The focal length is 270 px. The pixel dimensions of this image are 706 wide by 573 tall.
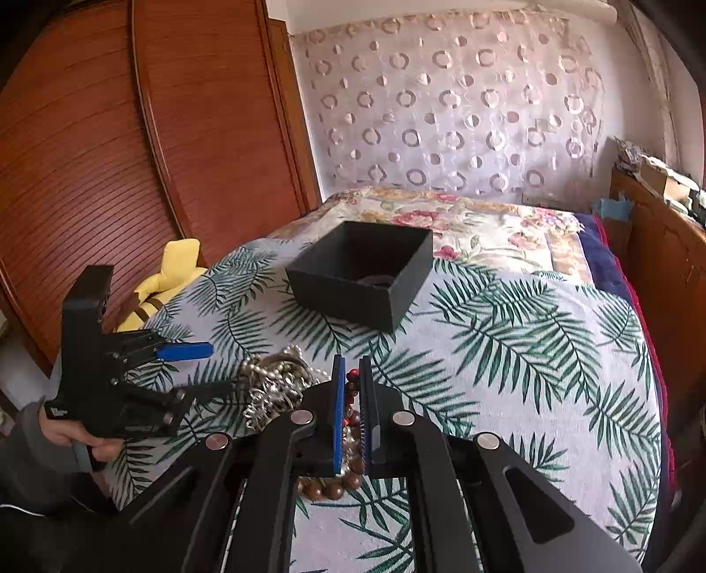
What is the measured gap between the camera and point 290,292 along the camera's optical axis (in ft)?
1.177

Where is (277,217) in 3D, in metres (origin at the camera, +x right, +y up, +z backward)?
(-0.377, 0.406, -1.307)

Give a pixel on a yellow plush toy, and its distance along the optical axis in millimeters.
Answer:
(176, 264), 617 millimeters

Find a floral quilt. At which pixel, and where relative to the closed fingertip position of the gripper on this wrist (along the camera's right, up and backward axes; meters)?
(480, 229), offset (0.530, 0.314, -0.879)

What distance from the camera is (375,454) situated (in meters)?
0.069

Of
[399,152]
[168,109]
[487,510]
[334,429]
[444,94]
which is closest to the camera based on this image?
[487,510]

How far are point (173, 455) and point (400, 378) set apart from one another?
8.97 inches

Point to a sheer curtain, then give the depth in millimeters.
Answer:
(449, 110), 1514 millimeters

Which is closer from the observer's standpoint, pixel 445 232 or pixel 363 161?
pixel 445 232

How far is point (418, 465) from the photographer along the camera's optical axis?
59 mm

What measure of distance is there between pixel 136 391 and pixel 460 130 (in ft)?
7.013

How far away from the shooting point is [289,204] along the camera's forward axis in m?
1.368

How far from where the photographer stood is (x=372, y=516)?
13.6 centimetres

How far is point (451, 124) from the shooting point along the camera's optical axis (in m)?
1.579

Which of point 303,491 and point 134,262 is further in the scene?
point 134,262

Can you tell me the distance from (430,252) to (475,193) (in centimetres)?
189.5

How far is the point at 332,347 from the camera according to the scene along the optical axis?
268 millimetres

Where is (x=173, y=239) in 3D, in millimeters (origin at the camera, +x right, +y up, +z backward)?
(-667, 216, -844)

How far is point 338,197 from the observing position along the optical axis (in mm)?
1421

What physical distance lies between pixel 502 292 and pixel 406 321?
0.410ft
